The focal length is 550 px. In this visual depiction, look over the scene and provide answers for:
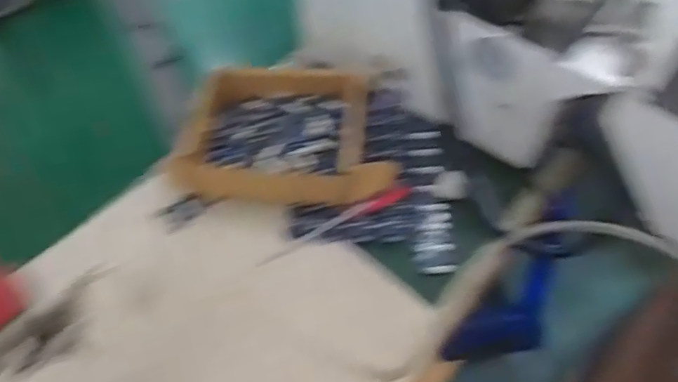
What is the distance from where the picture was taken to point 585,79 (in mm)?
439

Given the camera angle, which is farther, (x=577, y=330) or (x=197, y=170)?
(x=577, y=330)

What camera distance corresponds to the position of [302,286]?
1.647ft

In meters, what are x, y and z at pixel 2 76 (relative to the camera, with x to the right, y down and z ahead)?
(-0.525, -0.178, 0.863)

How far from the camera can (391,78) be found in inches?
23.06

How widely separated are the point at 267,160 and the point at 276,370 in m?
0.196

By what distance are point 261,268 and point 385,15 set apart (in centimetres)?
27.3

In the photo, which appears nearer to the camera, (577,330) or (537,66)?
(537,66)

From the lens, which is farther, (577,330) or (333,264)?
(577,330)

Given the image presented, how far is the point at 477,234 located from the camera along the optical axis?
515 mm

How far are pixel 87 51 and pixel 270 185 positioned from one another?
1.751 ft

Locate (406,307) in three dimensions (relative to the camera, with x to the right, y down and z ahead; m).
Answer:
(0.061, 0.106, 0.504)

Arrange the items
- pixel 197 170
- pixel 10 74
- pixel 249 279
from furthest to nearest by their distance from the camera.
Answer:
pixel 10 74 → pixel 197 170 → pixel 249 279

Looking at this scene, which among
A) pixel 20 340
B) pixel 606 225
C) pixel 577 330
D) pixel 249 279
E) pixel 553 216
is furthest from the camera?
pixel 577 330

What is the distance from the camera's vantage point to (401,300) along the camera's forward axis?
505 millimetres

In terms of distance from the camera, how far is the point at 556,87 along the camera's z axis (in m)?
0.464

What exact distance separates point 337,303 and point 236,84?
0.830ft

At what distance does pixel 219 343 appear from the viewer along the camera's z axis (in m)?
0.459

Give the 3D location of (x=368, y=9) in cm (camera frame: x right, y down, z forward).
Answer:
(3.0, -18.1, 55.2)

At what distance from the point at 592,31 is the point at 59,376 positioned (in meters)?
0.523

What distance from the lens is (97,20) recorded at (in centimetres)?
86.8

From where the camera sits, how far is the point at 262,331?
1.572ft

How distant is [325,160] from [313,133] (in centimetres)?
4.1
